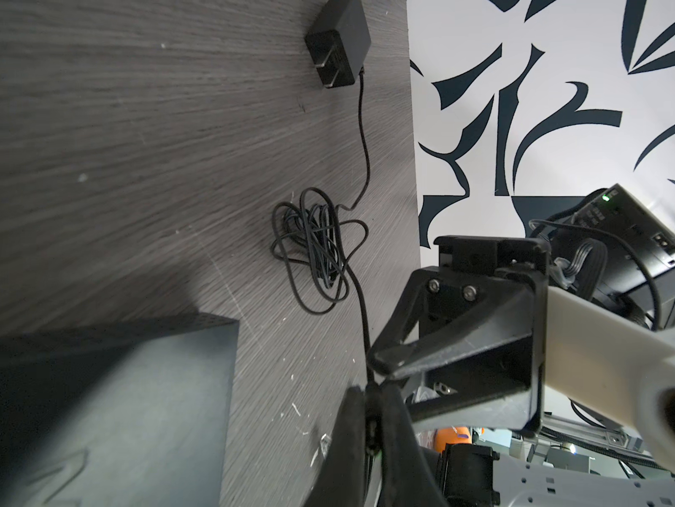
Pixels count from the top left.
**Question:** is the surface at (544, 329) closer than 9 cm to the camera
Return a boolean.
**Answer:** false

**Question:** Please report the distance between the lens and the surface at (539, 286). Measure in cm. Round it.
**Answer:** 13 cm

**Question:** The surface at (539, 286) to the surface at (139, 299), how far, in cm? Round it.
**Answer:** 17 cm

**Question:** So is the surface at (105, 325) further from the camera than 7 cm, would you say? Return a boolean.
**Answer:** true

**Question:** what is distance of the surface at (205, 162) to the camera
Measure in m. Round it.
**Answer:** 0.13 m

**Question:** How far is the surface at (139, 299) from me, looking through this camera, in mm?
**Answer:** 115 mm

